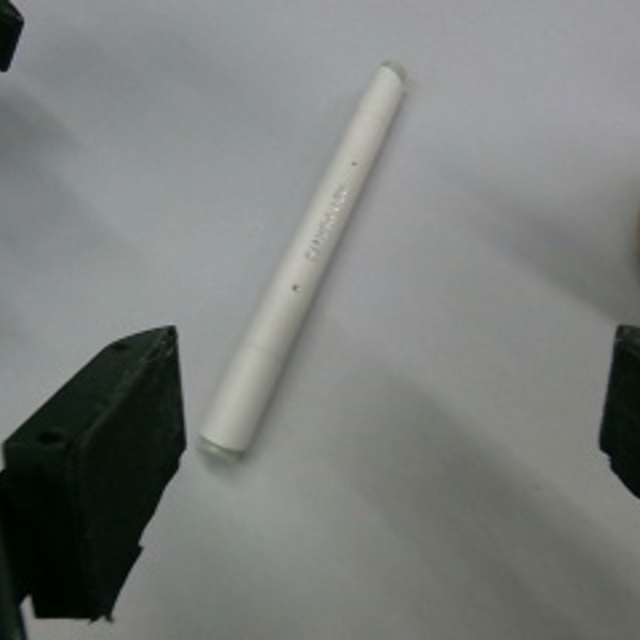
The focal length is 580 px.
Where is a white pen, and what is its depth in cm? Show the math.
Location: (252, 374)
Edges: (287, 250), (326, 268)
Size in the image = √((326 − 287)² + (268 − 250)²) = 43 px
Actual size ≈ 1.2 cm
Distance = focal length × actual size / size in the image = 580 × 1.2 / 43 = 16.2 cm
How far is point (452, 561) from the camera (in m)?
0.128
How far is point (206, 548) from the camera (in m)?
0.134
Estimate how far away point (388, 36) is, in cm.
22.7
